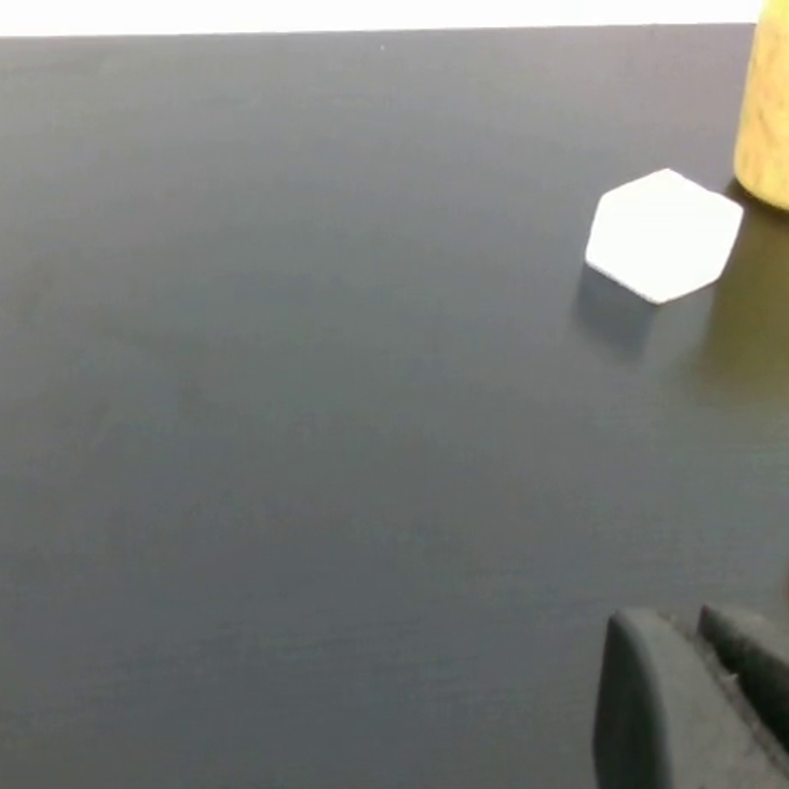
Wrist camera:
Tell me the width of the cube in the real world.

Approximately 4.7 cm

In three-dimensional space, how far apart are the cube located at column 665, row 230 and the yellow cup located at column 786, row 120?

Approximately 9.1 cm

